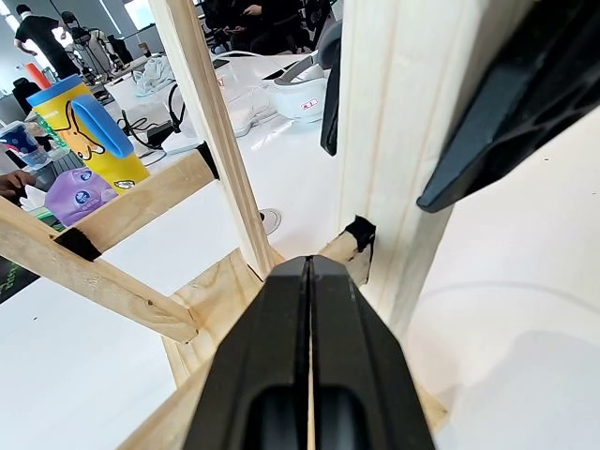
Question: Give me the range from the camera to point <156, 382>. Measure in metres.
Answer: Point <156, 382> sits 0.252 meters from the camera.

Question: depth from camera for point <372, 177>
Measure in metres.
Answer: Point <372, 177> has a depth from the camera of 0.104 meters.

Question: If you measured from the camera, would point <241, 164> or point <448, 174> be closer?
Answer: Of point <448, 174> and point <241, 164>, the one nearer the lens is point <448, 174>.

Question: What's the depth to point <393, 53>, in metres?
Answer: Point <393, 53> has a depth from the camera of 0.080 meters.

